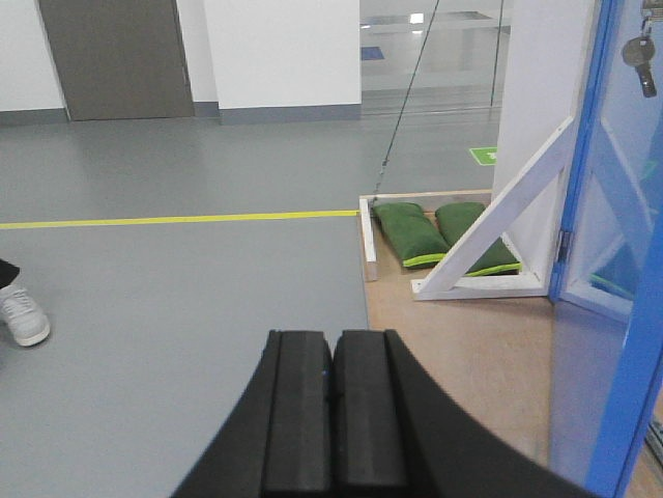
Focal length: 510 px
What is the depth value of the white brace seen at <497, 222>? A rough figure will do. Don't use digits.
Answer:
One hundred forty-eight centimetres
Guess how far the surface at <93, 185> is from the lens. A rough figure will do. Don't use digits.
Answer:
Two hundred sixty-nine centimetres
Is the blue door seen at <627, 406> more than 40 centimetres from where the picture was taken? Answer yes or no.
Answer:
Yes
Work out which of the surface at <272, 49> and the wooden platform seen at <456, 343> is closer to the camera.
Answer:
The wooden platform seen at <456, 343>
How far away does the surface at <314, 477> sit from the point where this was shot? A rough figure will do. Don't use digits.
Answer:
Eight centimetres
